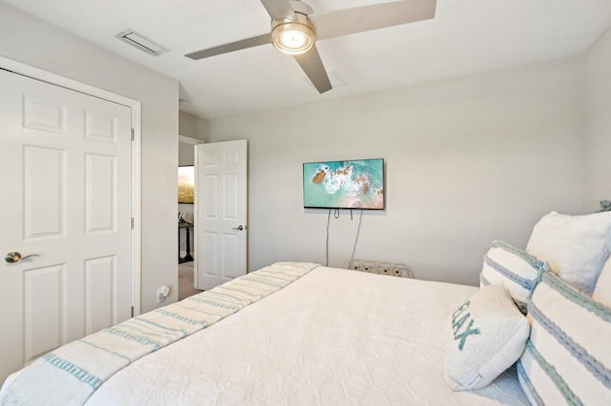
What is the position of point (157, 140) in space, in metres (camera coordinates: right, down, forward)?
(-1.40, -0.60, 2.58)

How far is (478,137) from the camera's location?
8.39ft

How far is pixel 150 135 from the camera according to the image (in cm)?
251

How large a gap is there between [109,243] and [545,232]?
294 cm

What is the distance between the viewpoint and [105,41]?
205 cm

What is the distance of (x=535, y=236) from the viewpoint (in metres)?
1.42

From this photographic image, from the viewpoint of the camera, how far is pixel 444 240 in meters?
2.69

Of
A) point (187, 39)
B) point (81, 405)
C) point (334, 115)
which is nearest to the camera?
point (81, 405)

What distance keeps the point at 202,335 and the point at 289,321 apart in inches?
16.4

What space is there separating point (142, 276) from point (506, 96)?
12.1 ft

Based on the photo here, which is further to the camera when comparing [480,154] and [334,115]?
[334,115]

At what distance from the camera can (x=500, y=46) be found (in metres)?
2.10

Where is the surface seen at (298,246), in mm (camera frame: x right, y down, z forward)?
(-83, 539, 3398)

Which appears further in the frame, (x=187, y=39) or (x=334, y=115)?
(x=334, y=115)

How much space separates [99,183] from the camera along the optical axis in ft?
7.11

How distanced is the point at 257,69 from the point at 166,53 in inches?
29.5

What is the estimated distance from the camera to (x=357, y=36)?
77.9 inches

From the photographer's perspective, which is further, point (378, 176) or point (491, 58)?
point (378, 176)

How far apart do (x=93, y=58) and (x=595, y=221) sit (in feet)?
10.5

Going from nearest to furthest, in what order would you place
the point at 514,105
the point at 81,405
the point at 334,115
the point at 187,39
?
the point at 81,405 < the point at 187,39 < the point at 514,105 < the point at 334,115

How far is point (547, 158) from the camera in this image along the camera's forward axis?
2342mm

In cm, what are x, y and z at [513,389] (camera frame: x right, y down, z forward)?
(67, 60, 88)

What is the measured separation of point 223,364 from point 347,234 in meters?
2.26
